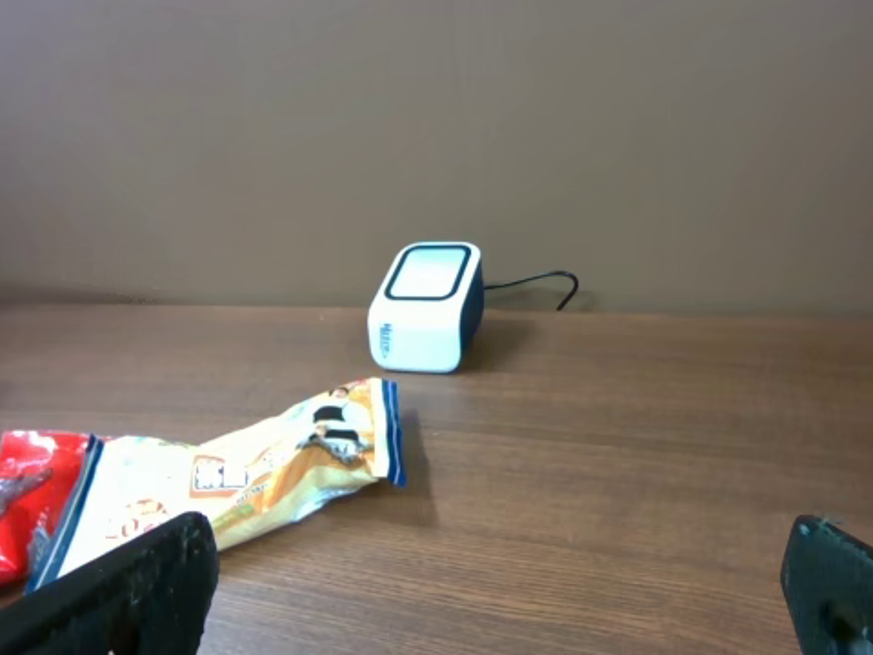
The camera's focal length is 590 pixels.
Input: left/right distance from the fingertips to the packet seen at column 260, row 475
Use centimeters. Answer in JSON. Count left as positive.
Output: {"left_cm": 14.7}
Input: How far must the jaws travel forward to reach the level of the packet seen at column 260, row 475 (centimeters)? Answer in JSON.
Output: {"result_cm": 21.5}
